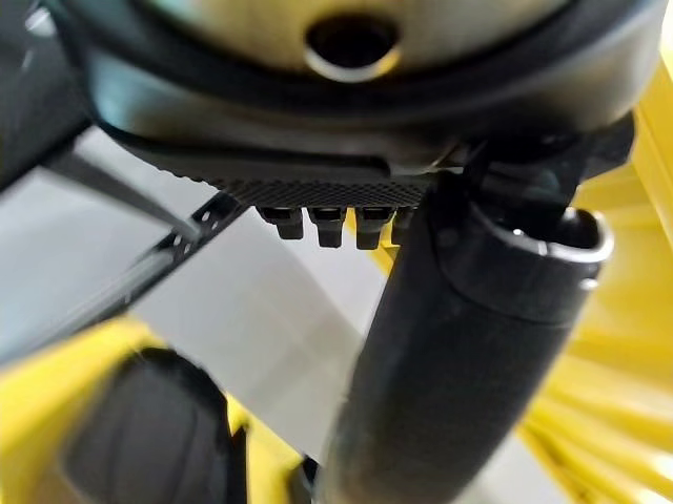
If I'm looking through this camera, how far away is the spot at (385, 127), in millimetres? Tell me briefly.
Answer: Roughly 52 mm from the viewpoint.
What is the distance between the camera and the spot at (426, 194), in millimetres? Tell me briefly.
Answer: Roughly 70 mm.
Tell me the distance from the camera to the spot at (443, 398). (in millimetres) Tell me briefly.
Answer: Around 75 mm.
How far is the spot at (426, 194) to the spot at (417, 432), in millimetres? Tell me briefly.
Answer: Estimated: 59 mm.
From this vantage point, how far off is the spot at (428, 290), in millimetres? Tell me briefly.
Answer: 68 mm from the camera.
